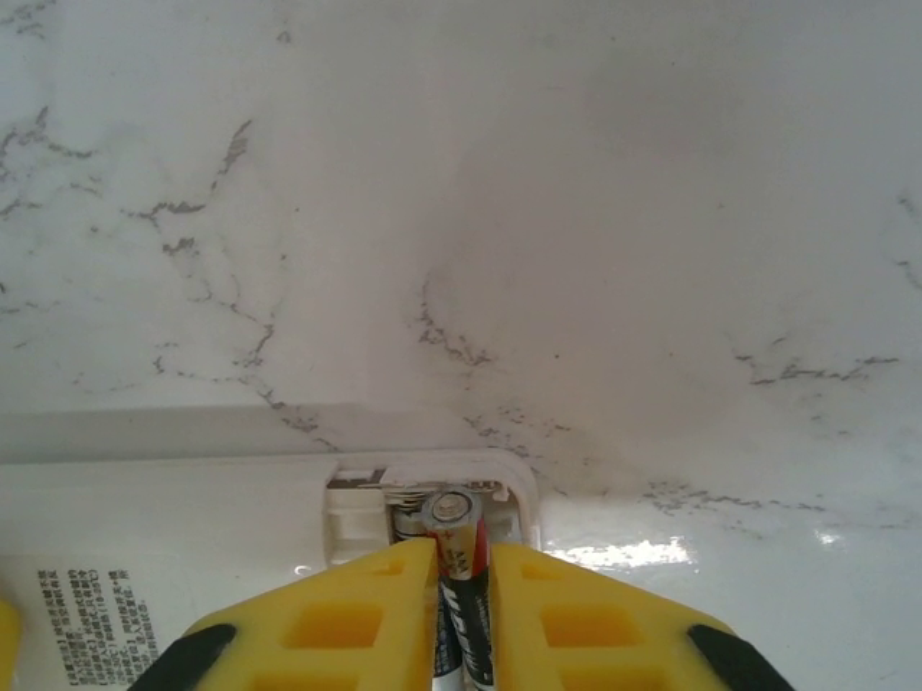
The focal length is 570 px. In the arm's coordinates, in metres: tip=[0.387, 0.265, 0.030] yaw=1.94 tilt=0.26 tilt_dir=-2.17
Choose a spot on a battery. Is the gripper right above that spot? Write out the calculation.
Battery: pixel (453, 511)
Spot straight below the gripper: (466, 561)
Offset right in the picture ≈ -0.002 m
Offset up in the picture ≈ 0.007 m
Picture right, in the arm's axes = (cos(yaw), sin(yaw)) = (cos(1.94), sin(1.94)) = (-0.361, 0.933)
Picture up, in the arm's axes = (-sin(yaw), cos(yaw)) = (-0.933, -0.361)
Move = offset right * picture right + offset up * picture up = -0.002 * (-0.361, 0.933) + 0.007 * (-0.933, -0.361) = (-0.006, -0.004) m
Goal = tip + move = (0.387, 0.265) + (-0.006, -0.004) = (0.381, 0.261) m
Distance to move = sqrt((-0.006)^2 + (-0.004)^2) = 0.007 m
Lined up (within 0.02 m)? 0.007 < 0.02, so yes
